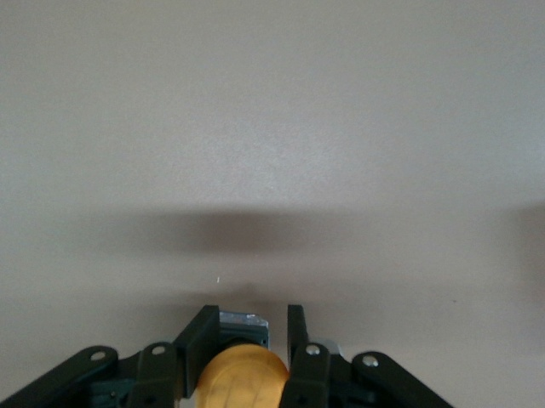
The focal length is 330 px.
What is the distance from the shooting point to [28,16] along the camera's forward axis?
21.5 cm

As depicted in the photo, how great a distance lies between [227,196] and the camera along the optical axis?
0.226 meters

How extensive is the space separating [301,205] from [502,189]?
5.82 inches

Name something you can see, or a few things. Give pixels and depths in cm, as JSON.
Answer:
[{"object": "yellow button", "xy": [243, 379], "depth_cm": 12.8}]

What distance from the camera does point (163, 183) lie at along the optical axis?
22.3cm

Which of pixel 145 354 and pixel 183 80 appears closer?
pixel 145 354

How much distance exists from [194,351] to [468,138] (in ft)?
0.747

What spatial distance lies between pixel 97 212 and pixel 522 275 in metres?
0.306

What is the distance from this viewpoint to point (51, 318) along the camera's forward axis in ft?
0.723

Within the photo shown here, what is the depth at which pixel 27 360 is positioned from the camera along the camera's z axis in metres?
0.220

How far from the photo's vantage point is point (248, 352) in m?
0.134

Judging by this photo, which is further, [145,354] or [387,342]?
[387,342]

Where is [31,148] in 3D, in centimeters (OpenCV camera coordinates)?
(-16.1, -3.8, 21.7)

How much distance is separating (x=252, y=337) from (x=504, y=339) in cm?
19.8

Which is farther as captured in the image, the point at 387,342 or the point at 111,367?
the point at 387,342

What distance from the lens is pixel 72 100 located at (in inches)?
8.57

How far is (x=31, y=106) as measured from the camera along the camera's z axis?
216 millimetres

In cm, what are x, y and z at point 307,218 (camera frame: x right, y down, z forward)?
(2.3, 0.9, 22.9)
